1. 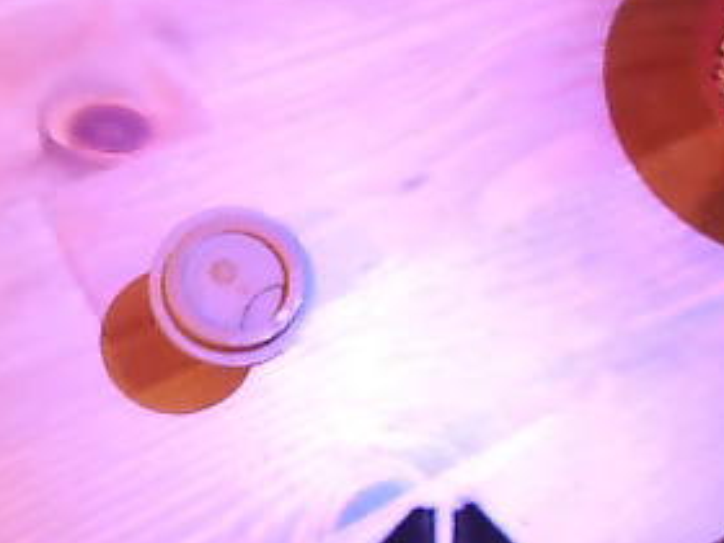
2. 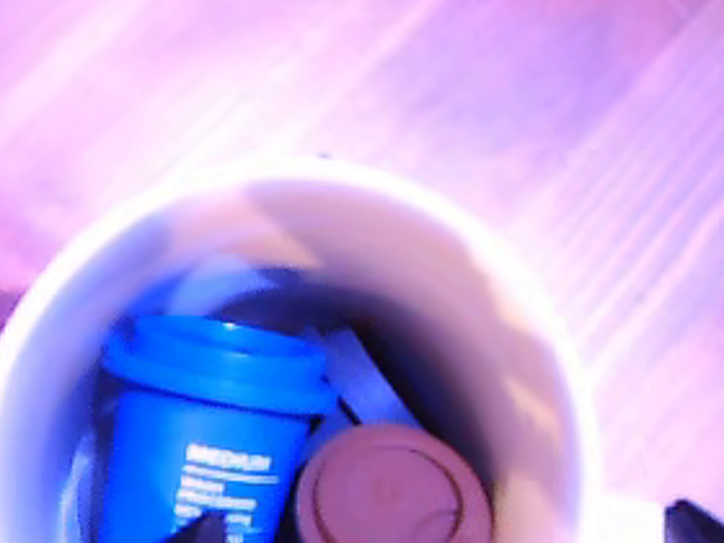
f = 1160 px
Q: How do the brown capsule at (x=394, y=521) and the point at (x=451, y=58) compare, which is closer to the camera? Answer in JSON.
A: {"estimate": "brown capsule at (x=394, y=521)"}
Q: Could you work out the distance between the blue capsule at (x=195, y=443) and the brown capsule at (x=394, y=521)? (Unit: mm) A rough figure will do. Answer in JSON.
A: {"estimate_mm": 34}
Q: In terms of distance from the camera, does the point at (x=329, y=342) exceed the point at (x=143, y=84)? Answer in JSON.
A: {"estimate": false}
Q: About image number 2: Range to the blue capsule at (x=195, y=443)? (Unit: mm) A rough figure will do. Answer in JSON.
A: {"estimate_mm": 173}
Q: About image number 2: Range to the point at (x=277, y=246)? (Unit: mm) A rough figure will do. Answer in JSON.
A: {"estimate_mm": 185}
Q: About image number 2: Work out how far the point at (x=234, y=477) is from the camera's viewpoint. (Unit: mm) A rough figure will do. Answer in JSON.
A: {"estimate_mm": 174}
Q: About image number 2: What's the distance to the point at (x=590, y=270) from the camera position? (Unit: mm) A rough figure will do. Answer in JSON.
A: {"estimate_mm": 251}
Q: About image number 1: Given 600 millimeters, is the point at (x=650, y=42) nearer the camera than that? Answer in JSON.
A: {"estimate": true}
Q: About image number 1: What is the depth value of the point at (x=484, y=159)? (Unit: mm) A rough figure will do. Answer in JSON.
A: {"estimate_mm": 275}
